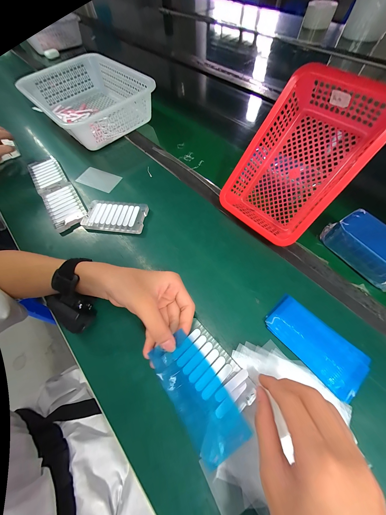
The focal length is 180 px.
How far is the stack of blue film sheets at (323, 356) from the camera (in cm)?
24.9
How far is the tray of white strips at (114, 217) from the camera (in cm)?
35.9
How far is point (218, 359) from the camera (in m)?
0.231
